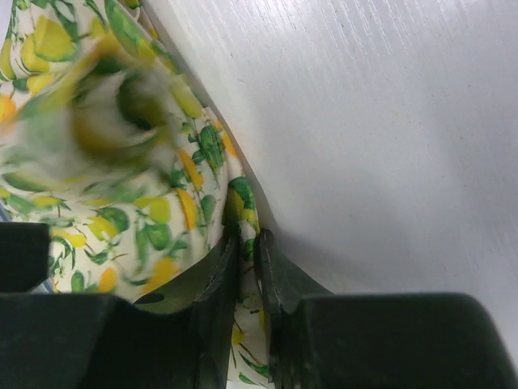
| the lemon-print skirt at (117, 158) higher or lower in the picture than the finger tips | higher |
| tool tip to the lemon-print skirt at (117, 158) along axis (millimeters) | 25 |
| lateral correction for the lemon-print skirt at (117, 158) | left |
